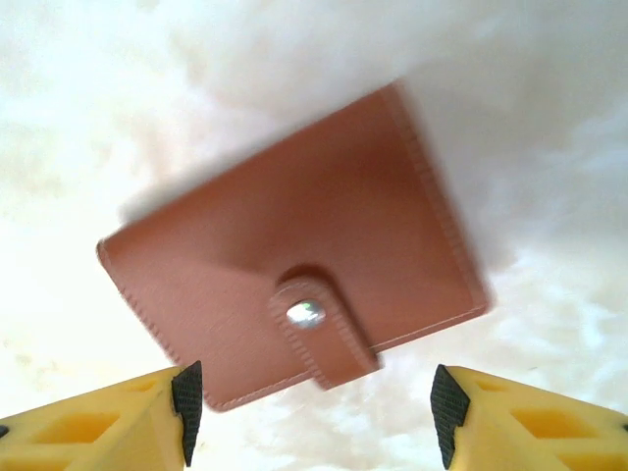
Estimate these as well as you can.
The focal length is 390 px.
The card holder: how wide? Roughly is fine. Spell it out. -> one hundred two millimetres
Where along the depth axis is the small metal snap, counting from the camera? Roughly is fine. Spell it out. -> one hundred eighteen millimetres
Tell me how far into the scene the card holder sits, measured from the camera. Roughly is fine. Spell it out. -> one hundred sixteen millimetres
